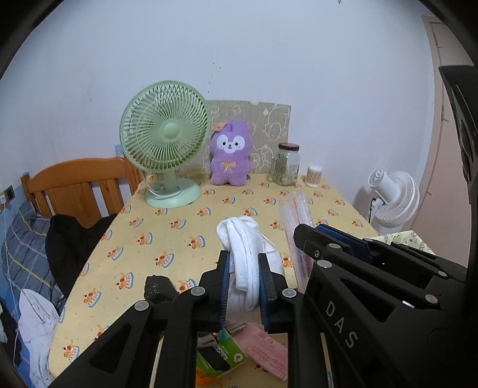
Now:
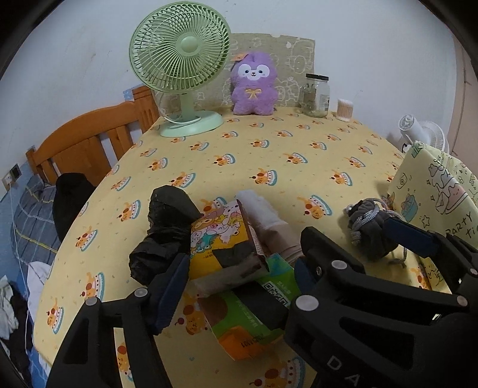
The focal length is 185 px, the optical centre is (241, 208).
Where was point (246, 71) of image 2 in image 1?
[224, 142]
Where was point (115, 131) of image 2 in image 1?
[105, 182]
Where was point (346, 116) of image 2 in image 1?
[315, 182]
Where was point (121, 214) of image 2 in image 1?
[118, 282]
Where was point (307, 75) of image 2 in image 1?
[279, 146]
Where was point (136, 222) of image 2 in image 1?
[131, 292]
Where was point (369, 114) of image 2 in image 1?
[340, 172]
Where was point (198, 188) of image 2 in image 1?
[175, 270]
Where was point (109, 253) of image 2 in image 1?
[113, 312]
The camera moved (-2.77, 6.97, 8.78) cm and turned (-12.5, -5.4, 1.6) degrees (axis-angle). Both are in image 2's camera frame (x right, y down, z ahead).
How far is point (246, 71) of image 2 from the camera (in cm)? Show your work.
Match in image 1: (224, 142)
Lens distortion: too large to triangulate
Depth ~ 42.9 cm
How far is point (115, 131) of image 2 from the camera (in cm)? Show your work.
Match in image 1: (105, 182)
Lens distortion: too large to triangulate
Depth ~ 55.2 cm
